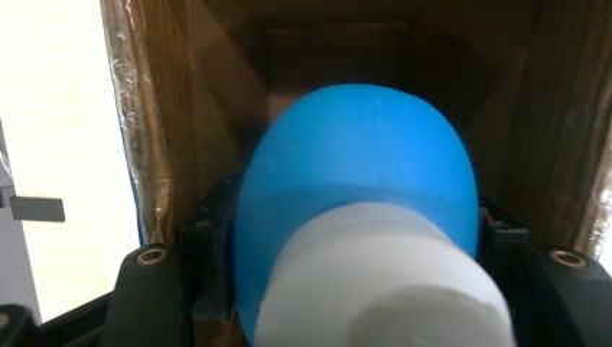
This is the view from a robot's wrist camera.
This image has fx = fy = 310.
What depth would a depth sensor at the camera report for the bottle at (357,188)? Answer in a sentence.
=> From the look of it, the bottle at (357,188) is 0.071 metres from the camera.
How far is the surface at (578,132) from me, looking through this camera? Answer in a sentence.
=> The surface at (578,132) appears at a camera distance of 0.068 metres.
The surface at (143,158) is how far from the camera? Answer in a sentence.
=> In camera coordinates, the surface at (143,158) has a depth of 0.065 metres.
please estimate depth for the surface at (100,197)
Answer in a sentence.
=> Looking through the camera, the surface at (100,197) is about 0.265 metres away.
